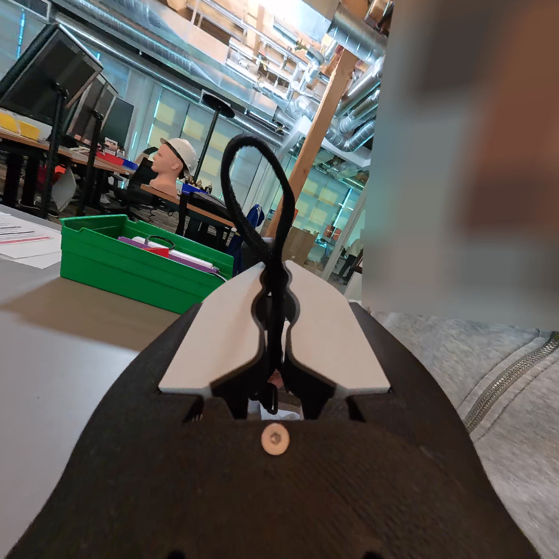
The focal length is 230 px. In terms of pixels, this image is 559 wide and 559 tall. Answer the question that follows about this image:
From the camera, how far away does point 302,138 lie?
443.2cm

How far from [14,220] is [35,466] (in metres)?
0.61

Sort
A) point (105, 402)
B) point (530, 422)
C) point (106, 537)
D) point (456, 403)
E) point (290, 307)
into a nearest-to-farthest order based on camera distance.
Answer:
point (106, 537) → point (105, 402) → point (290, 307) → point (530, 422) → point (456, 403)

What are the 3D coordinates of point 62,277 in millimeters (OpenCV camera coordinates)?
(-378, -3, 409)

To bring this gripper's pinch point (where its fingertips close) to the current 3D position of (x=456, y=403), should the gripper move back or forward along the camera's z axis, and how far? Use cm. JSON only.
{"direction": "forward", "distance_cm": 7.5}

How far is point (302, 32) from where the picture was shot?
219.1cm

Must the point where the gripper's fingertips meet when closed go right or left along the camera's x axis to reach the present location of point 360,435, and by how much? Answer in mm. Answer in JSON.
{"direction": "right", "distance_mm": 19}

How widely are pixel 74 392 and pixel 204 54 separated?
518.8 centimetres

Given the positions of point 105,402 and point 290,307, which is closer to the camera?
point 105,402

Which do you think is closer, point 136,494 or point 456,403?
point 136,494

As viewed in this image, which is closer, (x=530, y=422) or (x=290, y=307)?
(x=290, y=307)

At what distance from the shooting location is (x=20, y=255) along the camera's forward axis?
1.364ft

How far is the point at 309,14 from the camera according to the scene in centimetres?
198.3

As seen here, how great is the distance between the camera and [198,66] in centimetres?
422.8

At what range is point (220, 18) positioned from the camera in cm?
367.3

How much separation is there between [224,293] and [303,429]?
0.203ft

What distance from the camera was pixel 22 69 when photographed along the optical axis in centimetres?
71.7

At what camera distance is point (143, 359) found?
0.235 ft

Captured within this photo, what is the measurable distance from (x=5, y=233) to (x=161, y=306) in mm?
346

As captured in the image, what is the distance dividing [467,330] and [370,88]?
287.8 centimetres

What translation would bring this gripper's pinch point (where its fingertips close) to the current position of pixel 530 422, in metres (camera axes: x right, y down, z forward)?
(0.188, 0.115, 0.030)

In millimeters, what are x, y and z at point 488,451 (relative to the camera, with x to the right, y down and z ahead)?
(165, 136, 185)

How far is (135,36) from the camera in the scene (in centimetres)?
399.2

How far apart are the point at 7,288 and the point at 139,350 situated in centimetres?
20.9

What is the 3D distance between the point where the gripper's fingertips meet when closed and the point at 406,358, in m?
0.09

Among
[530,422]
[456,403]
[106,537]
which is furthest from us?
[456,403]

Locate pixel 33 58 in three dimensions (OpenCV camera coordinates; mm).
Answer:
(-751, -672, 715)
